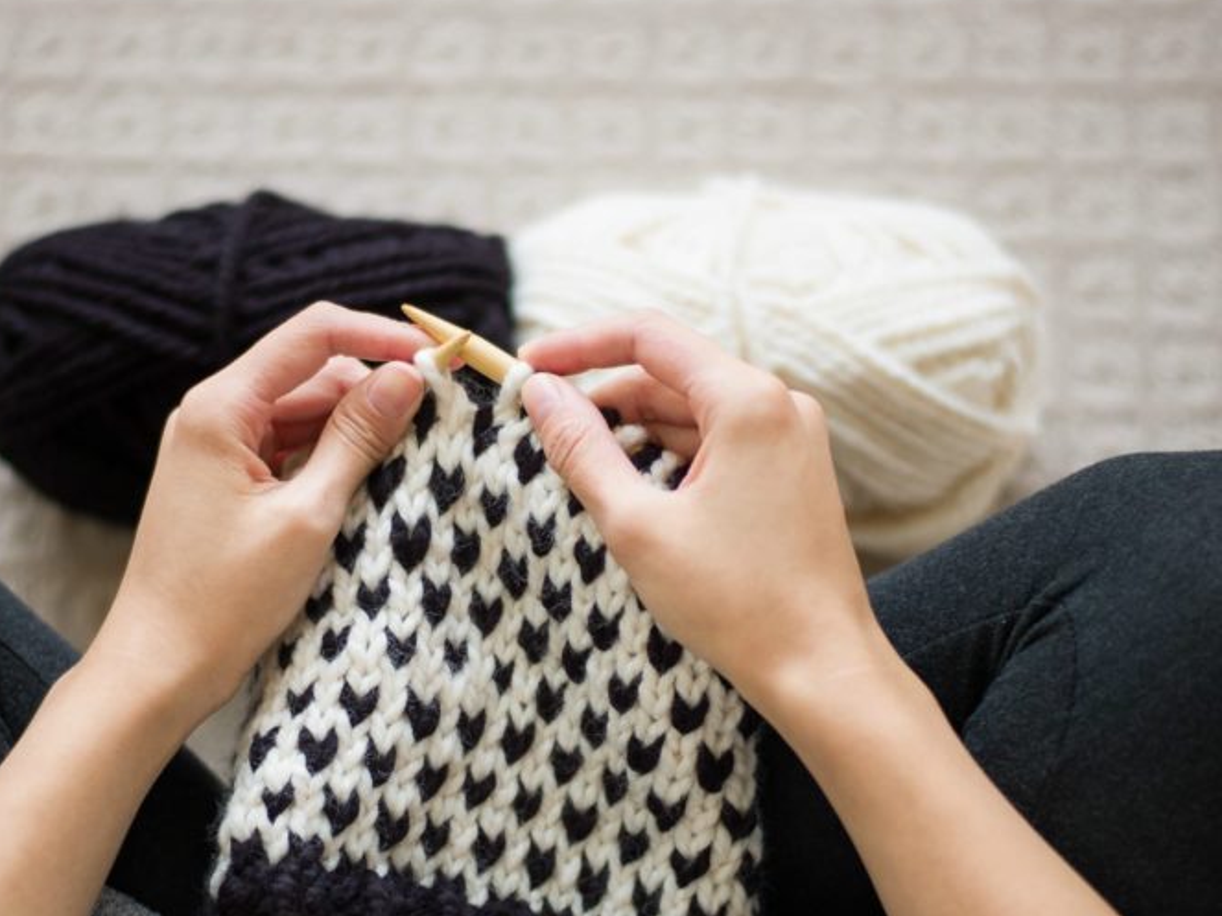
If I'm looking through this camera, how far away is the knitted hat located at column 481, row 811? 79.3 centimetres.
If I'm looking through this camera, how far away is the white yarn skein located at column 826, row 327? 94.2 centimetres.
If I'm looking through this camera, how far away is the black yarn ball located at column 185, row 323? 94.4 centimetres.
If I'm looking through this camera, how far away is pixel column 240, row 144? 111.5 centimetres.
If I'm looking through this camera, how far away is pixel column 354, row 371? 80.0 centimetres.
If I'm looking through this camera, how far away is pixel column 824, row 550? 75.9 centimetres.
